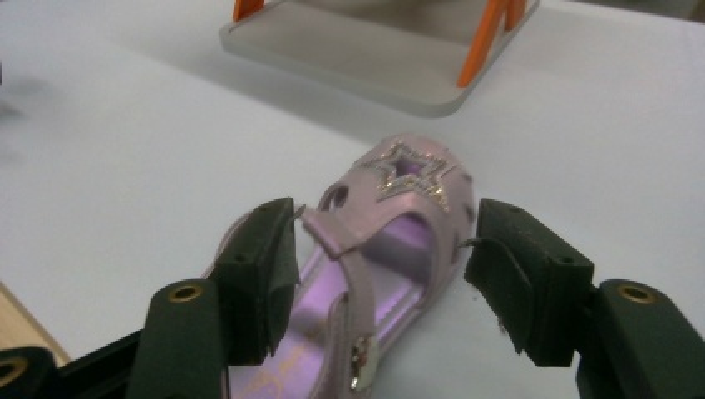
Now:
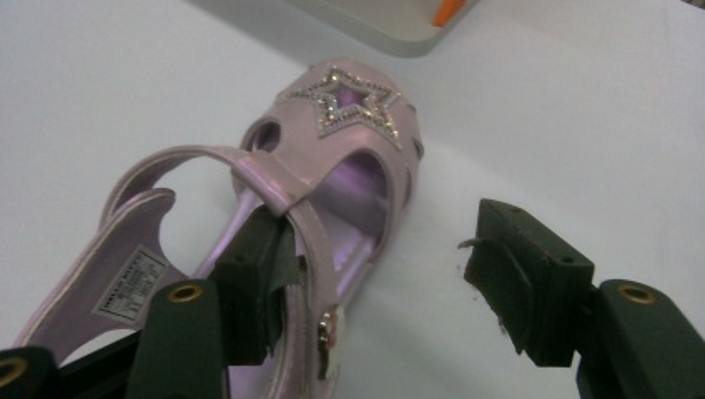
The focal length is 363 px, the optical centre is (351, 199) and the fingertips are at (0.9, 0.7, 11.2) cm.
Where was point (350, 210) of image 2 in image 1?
[402, 264]
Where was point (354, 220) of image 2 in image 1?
[407, 272]
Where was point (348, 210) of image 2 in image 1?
[401, 264]
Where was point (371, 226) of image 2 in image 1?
[422, 278]
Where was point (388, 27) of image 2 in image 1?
[418, 95]
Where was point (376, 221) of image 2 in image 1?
[426, 273]
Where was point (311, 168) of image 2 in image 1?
[365, 226]
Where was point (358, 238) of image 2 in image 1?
[408, 286]
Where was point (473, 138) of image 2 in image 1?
[503, 181]
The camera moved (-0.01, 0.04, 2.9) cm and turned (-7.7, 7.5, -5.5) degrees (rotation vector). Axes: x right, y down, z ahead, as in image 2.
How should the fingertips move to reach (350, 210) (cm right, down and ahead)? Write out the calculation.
Match in image 1: (402, 264)
Lens distortion: small
Corrected for the turn = (402, 264) rotated by (7.7, -7.5, 5.5) degrees = (350, 216)
Shift in y = 216 − 210 = 6 px, too small to triangulate
Depth by eye ≈ 15.2 cm
Right of the camera = (x − centre x) × depth ÷ focal length = (350 − 351) × 15.2 ÷ 363 = 0.0 cm
Down from the camera = (y − centre y) × depth ÷ focal length = (210 − 199) × 15.2 ÷ 363 = 0.5 cm
Offset = (right, down, depth) − fingertips = (0.0, 0.5, 15.2) − (0.9, 0.7, 11.2) = (-0.9, -0.2, 4.0) cm
Between the fingers? no
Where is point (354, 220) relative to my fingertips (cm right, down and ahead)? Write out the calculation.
Match in image 1: (407, 272)
Lens distortion: small
Corrected for the turn = (407, 272) rotated by (7.7, -7.5, 5.5) degrees = (354, 224)
Shift in y = 224 − 220 = 4 px, too small to triangulate
Depth by eye ≈ 15.2 cm
Right of the camera = (x − centre x) × depth ÷ focal length = (354 − 351) × 15.2 ÷ 363 = 0.1 cm
Down from the camera = (y − centre y) × depth ÷ focal length = (220 − 199) × 15.2 ÷ 363 = 0.9 cm
Offset = (right, down, depth) − fingertips = (0.1, 0.9, 15.2) − (0.9, 0.7, 11.2) = (-0.8, 0.2, 4.0) cm
Between the fingers? no
